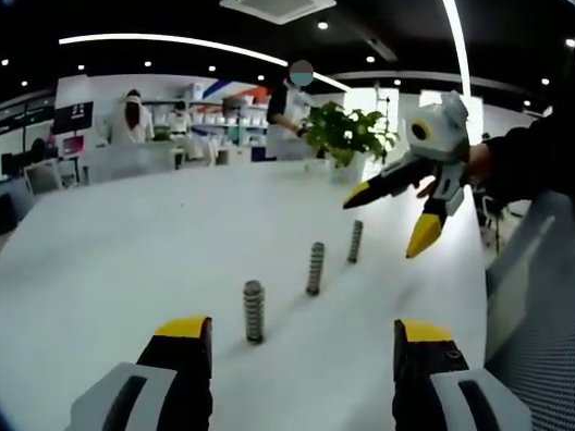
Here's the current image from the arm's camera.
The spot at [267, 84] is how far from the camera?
Approximately 189.2 in

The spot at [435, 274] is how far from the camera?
Approximately 10.4 in

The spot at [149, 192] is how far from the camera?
Approximately 25.0 in

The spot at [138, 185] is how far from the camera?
Approximately 28.6 in

